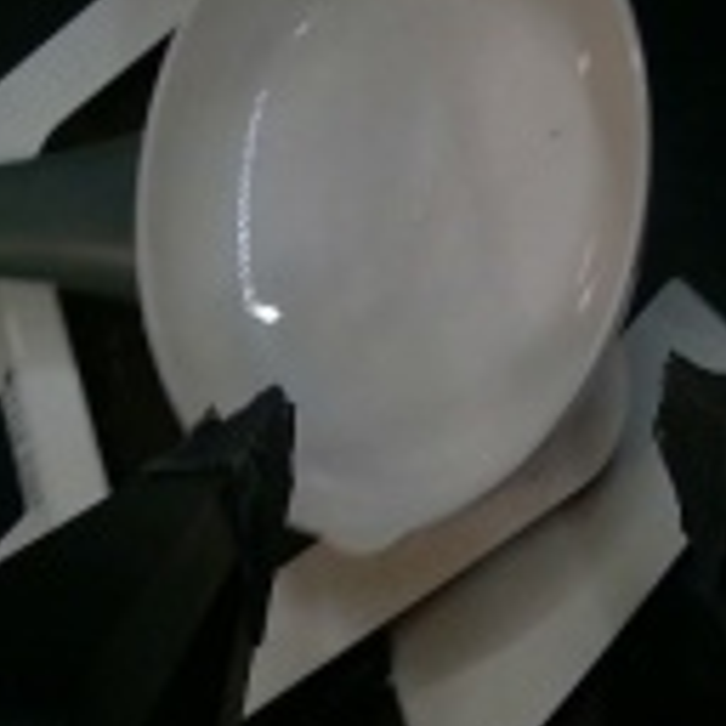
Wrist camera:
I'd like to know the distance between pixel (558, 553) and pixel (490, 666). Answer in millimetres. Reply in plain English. 26 mm or so.
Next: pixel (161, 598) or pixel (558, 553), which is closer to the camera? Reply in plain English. Pixel (161, 598) is closer.
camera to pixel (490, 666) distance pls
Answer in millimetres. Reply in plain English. Pixel (490, 666) sits about 212 mm away.
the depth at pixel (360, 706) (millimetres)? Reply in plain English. Roughly 233 mm.
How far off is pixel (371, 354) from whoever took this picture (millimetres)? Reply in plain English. I'd say 197 mm.
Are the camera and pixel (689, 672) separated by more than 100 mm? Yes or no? Yes.
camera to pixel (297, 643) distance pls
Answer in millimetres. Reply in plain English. It's 219 mm away.
